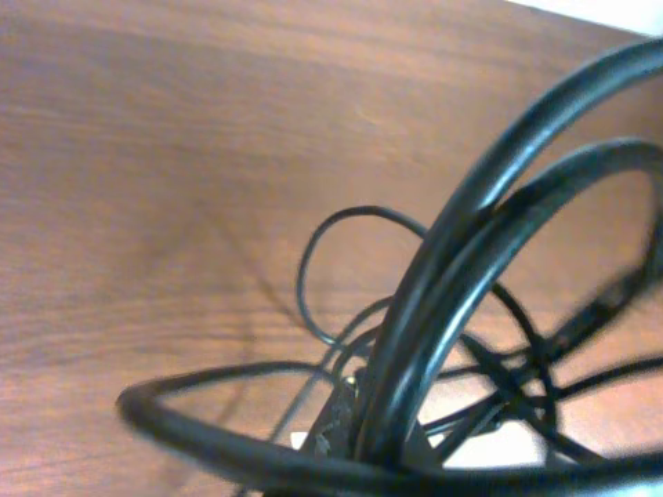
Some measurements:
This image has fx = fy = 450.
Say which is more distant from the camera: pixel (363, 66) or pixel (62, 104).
pixel (363, 66)
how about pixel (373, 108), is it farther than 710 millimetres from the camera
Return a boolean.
False
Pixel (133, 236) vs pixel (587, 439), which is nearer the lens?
pixel (133, 236)
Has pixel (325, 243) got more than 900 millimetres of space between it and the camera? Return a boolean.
False
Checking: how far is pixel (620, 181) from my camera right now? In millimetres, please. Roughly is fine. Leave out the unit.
531
